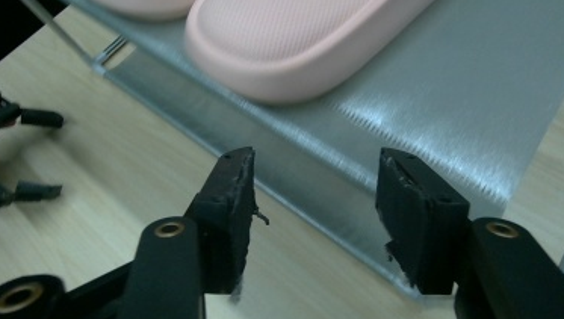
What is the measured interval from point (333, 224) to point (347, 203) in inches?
0.99

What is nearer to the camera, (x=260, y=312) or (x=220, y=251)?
(x=220, y=251)

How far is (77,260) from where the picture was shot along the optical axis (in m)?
0.347

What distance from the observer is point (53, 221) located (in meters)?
0.369

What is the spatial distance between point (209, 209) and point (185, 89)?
0.364 metres

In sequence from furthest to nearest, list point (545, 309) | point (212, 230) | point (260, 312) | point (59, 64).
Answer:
point (59, 64) > point (260, 312) > point (212, 230) > point (545, 309)

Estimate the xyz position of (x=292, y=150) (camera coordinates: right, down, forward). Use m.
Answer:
(0.012, -0.010, 0.353)

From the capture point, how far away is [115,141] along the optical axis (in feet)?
1.311

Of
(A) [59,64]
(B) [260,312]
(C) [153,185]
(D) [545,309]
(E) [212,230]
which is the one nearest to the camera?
(D) [545,309]

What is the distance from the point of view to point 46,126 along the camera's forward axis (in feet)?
1.322

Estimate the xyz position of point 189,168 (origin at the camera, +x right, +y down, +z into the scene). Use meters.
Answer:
(-0.103, 0.010, 0.370)

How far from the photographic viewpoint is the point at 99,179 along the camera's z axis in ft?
1.257

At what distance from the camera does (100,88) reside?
435 mm

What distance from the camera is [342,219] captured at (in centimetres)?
31.6

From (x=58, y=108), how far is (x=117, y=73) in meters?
0.089

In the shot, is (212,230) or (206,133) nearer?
(212,230)

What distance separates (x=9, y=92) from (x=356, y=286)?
0.512m

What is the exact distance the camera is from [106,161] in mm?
391

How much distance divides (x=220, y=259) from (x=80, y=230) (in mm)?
354

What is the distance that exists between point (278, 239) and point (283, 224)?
1.5cm

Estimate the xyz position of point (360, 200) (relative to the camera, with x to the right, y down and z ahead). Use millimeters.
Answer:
(77, 40, 322)

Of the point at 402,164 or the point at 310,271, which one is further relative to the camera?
the point at 310,271

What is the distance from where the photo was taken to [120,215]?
0.362 m
